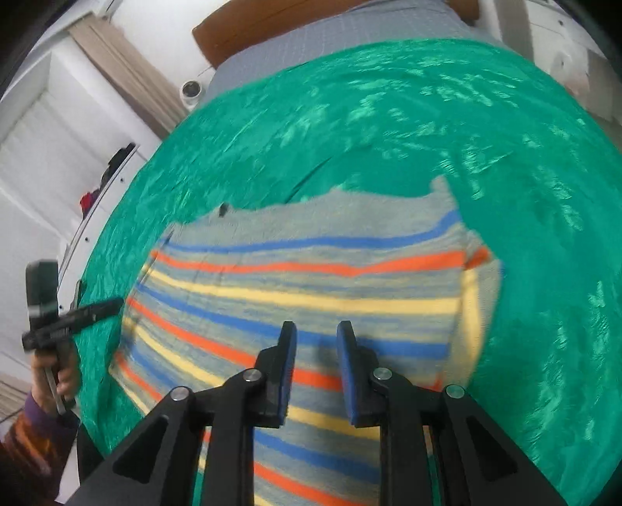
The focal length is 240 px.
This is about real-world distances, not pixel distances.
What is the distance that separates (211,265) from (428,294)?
0.634 feet

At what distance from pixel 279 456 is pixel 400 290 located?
0.419 feet

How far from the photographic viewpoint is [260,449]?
0.393 ft

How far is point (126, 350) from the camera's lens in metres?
0.223

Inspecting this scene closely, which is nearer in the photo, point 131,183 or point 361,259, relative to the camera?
point 361,259

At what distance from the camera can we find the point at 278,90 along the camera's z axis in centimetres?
45.7

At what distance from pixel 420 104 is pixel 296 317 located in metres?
0.274

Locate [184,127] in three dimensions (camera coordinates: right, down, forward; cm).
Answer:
(-53.8, -58.2, 77.0)

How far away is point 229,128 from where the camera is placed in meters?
0.438

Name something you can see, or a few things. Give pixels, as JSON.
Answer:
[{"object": "green bedspread", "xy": [524, 194]}, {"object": "brown headboard", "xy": [241, 30]}, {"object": "white cupboard", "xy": [58, 155]}]

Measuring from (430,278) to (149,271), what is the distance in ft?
1.117

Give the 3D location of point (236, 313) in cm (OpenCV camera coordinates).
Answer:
(-6.0, 3.6, 17.9)

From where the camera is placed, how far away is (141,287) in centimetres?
27.4

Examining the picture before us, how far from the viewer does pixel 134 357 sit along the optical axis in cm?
21.2

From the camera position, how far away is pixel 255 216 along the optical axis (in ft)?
0.740

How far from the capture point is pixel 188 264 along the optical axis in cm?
24.4

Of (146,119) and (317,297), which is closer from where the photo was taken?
(317,297)

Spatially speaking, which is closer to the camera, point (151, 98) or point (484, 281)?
point (484, 281)
